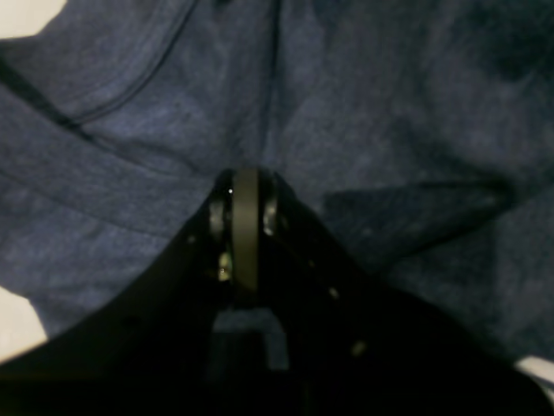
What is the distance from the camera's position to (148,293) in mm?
63

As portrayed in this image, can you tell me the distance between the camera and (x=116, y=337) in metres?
0.051

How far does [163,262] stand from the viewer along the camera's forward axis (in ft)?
0.236

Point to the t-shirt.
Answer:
(363, 133)

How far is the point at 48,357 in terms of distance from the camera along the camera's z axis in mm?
47

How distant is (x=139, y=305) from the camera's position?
0.194 feet

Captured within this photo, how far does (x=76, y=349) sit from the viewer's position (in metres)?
0.048

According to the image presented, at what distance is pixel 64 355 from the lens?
0.155 ft
